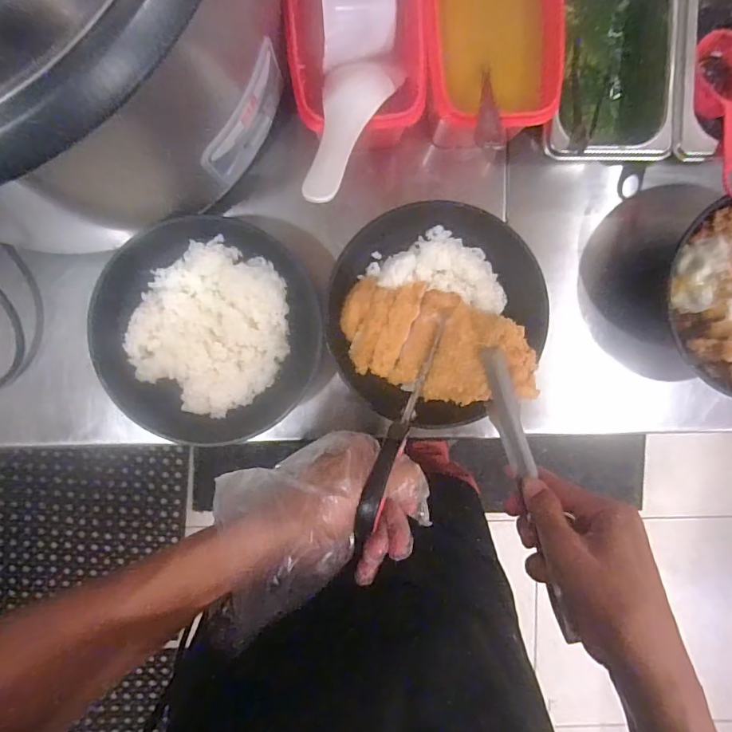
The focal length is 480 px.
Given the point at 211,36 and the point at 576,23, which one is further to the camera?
the point at 576,23

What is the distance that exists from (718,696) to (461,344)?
1.618 meters

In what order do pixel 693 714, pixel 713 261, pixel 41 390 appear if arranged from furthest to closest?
1. pixel 41 390
2. pixel 713 261
3. pixel 693 714

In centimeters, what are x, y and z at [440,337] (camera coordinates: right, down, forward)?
(6.3, -2.4, 40.6)

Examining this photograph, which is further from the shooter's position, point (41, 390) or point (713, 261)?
point (41, 390)

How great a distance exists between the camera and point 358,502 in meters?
0.298

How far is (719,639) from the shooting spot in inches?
52.76

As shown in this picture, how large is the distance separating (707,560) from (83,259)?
5.371 feet

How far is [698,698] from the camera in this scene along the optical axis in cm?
25.4

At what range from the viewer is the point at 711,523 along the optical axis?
1340mm

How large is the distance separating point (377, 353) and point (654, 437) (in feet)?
4.013

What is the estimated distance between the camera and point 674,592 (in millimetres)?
1379

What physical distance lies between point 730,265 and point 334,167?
1.112 ft

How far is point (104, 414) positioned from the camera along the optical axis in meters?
0.466

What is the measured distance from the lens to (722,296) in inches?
16.17

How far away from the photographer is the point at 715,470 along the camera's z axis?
1.316 m

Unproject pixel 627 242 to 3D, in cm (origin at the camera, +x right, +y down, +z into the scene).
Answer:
(28.1, -13.3, 52.1)

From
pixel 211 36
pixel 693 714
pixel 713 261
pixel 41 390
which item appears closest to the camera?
pixel 693 714

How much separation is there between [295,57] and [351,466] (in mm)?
304

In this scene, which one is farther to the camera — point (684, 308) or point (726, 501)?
point (726, 501)

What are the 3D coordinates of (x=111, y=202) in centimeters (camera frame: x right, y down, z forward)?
(-21.1, -13.5, 40.2)

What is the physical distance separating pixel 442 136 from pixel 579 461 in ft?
3.973

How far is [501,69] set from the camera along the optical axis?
404 mm
